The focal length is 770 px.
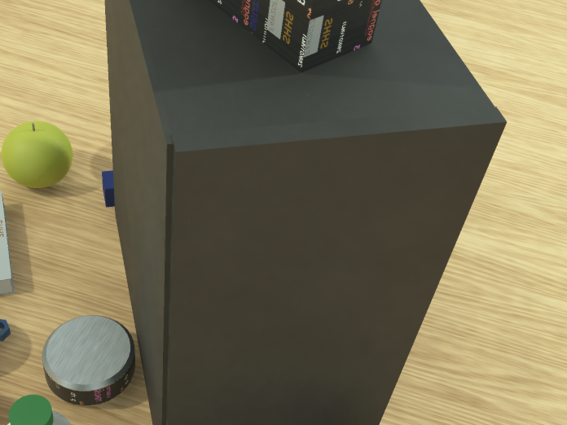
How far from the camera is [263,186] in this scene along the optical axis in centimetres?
45.2

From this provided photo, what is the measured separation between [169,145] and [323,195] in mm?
105

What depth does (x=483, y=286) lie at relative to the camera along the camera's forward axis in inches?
35.27

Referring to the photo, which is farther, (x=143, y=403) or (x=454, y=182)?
(x=143, y=403)

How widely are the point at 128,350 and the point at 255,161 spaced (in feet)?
1.207

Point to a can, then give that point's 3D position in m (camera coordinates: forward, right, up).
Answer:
(89, 360), at (0.726, -0.181, -0.138)

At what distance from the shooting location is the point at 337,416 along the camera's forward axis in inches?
27.47

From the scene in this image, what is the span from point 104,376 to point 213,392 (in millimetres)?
156

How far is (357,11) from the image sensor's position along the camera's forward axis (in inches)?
18.75

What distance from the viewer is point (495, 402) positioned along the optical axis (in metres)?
0.788

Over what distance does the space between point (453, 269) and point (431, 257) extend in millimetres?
369

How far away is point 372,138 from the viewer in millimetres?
447

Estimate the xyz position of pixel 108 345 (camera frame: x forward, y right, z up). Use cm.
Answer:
(74.0, -16.6, -12.7)

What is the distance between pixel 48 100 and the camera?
1030 millimetres

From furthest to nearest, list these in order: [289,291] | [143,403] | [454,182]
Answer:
[143,403] > [289,291] > [454,182]

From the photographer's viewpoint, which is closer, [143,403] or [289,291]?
[289,291]

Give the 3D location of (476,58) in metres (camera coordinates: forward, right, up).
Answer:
(1.229, 0.308, 0.246)

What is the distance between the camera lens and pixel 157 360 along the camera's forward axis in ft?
1.993
